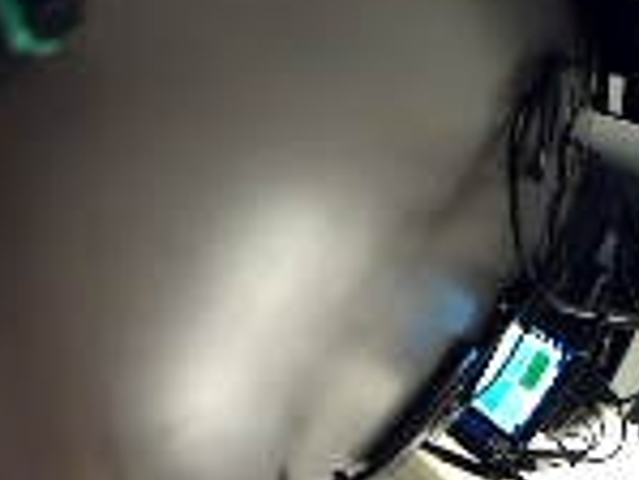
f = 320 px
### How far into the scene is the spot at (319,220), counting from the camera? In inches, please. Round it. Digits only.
4

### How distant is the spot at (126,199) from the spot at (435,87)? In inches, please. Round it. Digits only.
5

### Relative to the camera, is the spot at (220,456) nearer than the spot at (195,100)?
No.

